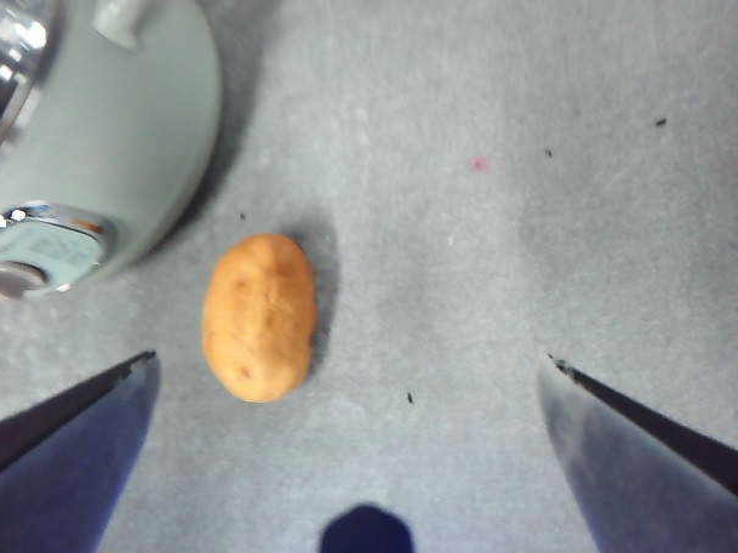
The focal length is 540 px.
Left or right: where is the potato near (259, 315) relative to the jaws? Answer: Left
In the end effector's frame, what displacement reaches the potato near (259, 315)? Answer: 5.2 centimetres to the left; 5.9 centimetres down; 14.3 centimetres forward
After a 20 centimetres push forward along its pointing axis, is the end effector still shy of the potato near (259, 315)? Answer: No
